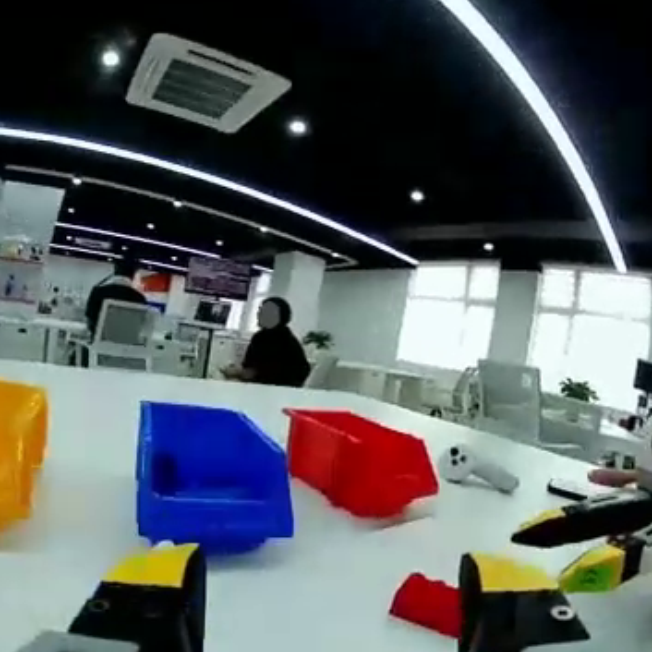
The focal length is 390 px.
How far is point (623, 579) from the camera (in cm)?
16.2
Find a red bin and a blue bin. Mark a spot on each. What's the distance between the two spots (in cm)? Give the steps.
Red bin: pixel (361, 458), depth ~ 37.4 cm
Blue bin: pixel (207, 473), depth ~ 38.2 cm
Difference across the image ~ 15.6 cm
Depth difference = 38.2 - 37.4 = 0.8 cm
Straight-line distance = sqrt(difference across the image**2 + depth difference**2) = sqrt(15.6**2 + 0.8**2) = 15.6 cm
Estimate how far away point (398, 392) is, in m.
4.740
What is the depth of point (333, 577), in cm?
26.2
